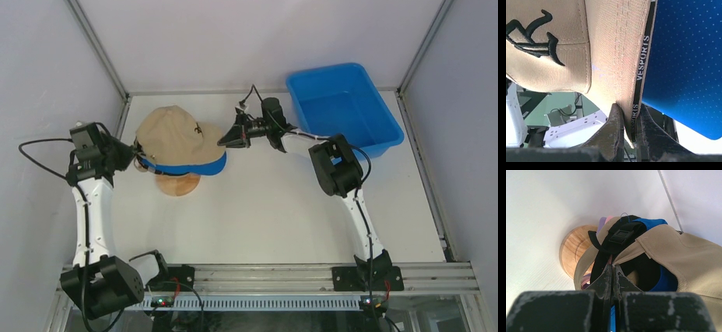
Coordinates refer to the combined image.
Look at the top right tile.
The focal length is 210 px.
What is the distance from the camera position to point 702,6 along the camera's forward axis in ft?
0.403

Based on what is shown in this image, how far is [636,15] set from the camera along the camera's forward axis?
0.350 feet

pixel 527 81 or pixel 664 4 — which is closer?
pixel 664 4

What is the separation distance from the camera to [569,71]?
202mm

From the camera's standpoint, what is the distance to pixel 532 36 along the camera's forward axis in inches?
7.60

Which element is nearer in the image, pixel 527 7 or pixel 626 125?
pixel 626 125

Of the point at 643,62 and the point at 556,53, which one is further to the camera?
the point at 556,53

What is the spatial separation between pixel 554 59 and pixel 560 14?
1.59 inches

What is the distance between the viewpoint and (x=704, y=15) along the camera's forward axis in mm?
123

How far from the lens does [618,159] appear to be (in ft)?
0.243

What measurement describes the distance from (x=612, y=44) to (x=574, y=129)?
459mm

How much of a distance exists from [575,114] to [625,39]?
965 millimetres

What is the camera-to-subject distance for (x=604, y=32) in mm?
143

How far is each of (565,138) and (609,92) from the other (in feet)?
1.472

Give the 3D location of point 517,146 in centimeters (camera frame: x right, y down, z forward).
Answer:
(-24.5, 16.8, 56.3)

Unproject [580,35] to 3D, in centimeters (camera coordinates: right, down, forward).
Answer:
(-2.8, -3.8, 18.4)

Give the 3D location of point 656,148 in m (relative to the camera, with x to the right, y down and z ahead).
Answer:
(0.015, 0.024, 0.074)

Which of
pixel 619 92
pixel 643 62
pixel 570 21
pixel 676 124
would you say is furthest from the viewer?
pixel 676 124

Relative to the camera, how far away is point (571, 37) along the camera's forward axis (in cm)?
18.7

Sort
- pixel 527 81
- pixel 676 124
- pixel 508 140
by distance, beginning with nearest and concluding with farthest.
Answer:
pixel 527 81 → pixel 676 124 → pixel 508 140

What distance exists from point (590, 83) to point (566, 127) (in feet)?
1.347

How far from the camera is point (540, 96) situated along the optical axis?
3.090ft

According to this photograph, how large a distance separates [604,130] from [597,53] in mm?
80
